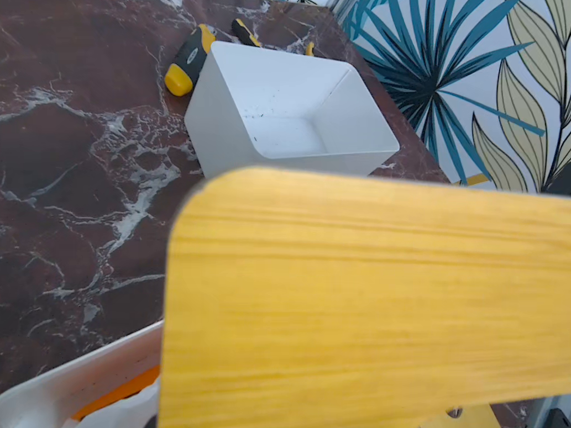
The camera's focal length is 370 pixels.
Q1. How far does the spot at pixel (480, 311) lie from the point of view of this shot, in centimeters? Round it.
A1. It's about 8cm away.

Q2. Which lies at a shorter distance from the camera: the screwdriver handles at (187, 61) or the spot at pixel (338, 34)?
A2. Looks like the screwdriver handles at (187, 61).

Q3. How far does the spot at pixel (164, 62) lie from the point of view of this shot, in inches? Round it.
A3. 17in.

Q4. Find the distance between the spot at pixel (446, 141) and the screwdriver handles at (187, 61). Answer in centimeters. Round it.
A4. roughly 53cm

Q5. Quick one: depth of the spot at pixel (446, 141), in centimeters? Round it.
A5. The depth is 74cm.

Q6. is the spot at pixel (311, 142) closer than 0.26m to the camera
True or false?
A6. false

